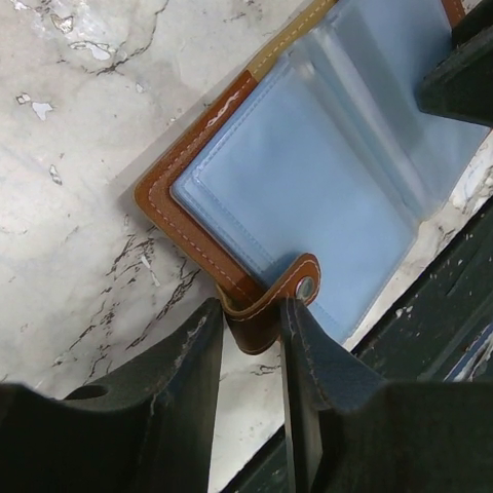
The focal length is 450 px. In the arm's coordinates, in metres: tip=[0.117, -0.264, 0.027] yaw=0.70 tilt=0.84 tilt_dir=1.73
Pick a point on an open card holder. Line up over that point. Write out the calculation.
Open card holder: at (318, 185)
Spot straight below the gripper: (253, 307)
Gap right in the image ≈ 0.029 m
Gap up in the image ≈ 0.040 m
Image right, in the arm's axes = (cos(yaw), sin(yaw)) = (cos(0.70), sin(0.70)) = (0.765, 0.644)
Image up, in the arm's axes = (-sin(yaw), cos(yaw)) = (-0.644, 0.765)
Move = gap right × image right + gap up × image up = 0.029 × (0.765, 0.644) + 0.040 × (-0.644, 0.765) = (-0.004, 0.049) m
Target = tip + move = (0.117, -0.264) + (-0.004, 0.049) = (0.113, -0.215) m
Distance to move = √((-0.004)² + 0.049²) = 0.049 m
Lined up before moving (within 0.02 m)? 0.049 ≥ 0.02, so no
